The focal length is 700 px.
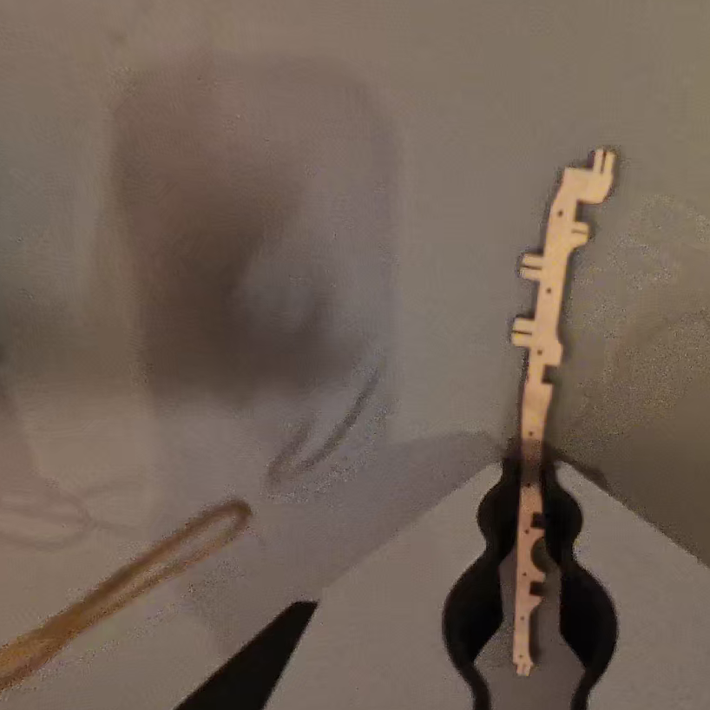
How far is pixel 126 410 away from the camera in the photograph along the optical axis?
0.560ft

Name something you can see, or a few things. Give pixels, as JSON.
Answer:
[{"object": "rubber band", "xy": [65, 617]}]

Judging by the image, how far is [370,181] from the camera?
0.144m

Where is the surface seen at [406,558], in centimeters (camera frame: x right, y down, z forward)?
(0.7, 3.0, 10.1)

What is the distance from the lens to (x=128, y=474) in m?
0.175

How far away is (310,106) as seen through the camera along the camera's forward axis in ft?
0.474

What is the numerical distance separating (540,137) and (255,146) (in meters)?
0.051

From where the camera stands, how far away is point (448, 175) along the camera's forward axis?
140 millimetres

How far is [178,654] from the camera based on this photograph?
0.611 feet

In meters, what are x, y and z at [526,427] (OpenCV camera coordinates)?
(0.035, 0.014, 0.142)

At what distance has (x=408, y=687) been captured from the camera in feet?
0.250

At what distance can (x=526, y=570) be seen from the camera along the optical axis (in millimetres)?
152
